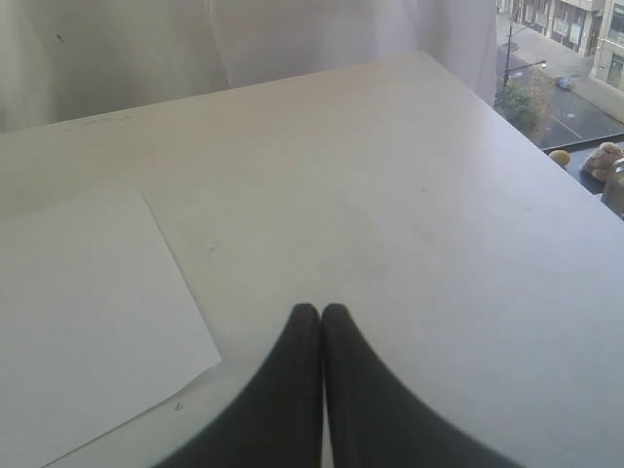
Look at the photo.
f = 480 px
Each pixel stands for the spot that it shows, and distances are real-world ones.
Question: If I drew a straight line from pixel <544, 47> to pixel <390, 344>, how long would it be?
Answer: About 300.1 cm

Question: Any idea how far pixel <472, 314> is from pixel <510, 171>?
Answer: About 17.7 cm

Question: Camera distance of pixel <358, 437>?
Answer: About 6.5 cm

